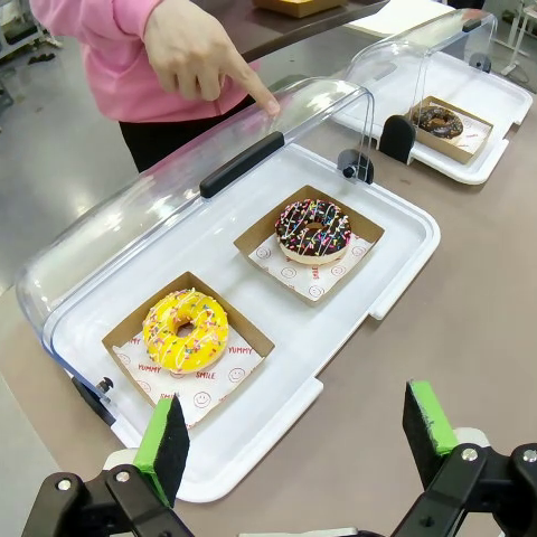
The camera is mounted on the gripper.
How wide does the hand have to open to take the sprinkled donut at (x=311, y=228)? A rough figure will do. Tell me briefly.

It measures about 0.09m.

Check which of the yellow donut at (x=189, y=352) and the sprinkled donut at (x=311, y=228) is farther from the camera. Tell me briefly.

It would be the sprinkled donut.

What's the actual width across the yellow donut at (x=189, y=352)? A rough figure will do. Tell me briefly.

roughly 0.09m

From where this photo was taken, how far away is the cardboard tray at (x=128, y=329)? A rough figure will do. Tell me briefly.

Approximately 0.43m.

